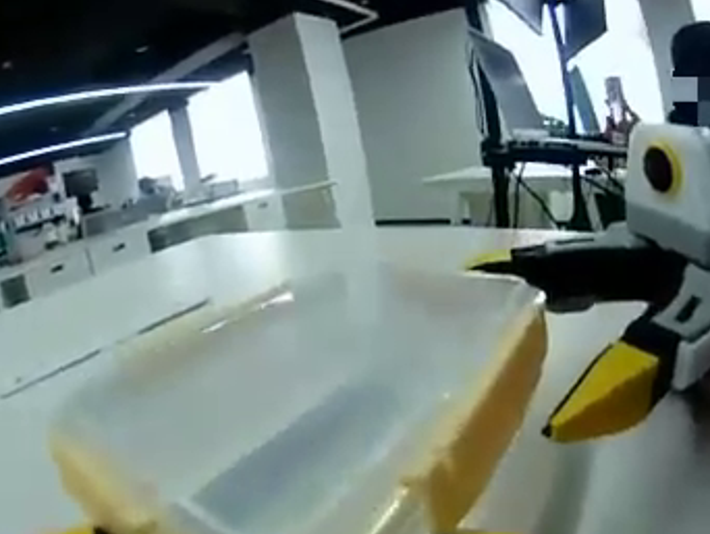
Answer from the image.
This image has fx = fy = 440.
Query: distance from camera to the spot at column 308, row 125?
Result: approx. 14.7 ft
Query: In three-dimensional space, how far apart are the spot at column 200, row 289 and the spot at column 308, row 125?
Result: approx. 13.6 ft
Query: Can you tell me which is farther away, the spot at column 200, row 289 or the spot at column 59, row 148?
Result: the spot at column 59, row 148
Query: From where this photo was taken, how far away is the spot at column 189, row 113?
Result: approx. 19.4 ft
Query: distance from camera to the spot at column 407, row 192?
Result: approx. 17.8 ft
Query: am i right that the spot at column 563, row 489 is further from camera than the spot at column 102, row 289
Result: no
